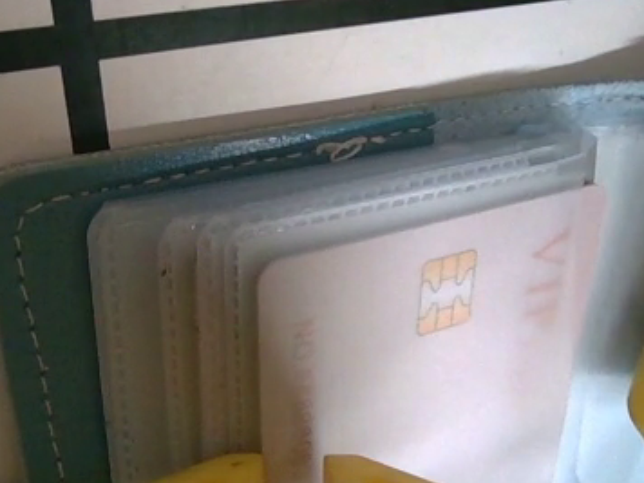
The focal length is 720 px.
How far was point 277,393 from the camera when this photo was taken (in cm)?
8.8

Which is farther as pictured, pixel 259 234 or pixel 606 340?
pixel 606 340

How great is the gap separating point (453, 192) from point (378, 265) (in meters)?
0.013

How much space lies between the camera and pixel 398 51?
93 mm

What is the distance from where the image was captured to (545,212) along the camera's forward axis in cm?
10.1

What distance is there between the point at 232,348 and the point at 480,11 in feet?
0.183

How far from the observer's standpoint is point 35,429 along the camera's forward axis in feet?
0.266

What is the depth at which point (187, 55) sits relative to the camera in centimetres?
7.7

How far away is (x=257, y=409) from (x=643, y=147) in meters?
0.075

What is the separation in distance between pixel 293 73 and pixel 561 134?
0.137 ft

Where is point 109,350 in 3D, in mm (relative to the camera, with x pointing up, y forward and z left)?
(-12, 80, 24)

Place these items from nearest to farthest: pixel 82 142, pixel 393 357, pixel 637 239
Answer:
pixel 82 142 → pixel 393 357 → pixel 637 239

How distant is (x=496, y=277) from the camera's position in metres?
0.101

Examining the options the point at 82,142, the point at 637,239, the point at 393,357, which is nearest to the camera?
the point at 82,142

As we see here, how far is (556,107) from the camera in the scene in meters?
0.106

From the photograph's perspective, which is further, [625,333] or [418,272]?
[625,333]

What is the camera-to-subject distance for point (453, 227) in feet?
0.304

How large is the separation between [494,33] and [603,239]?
1.64 inches

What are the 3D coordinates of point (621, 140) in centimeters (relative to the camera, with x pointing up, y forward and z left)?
(1.6, 11.4, -4.7)

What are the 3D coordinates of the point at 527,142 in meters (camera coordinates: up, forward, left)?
(0.014, 0.099, -0.028)

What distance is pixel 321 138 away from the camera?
0.287 feet

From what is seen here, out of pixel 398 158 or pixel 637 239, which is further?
pixel 637 239

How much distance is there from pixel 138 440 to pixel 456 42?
6.6cm
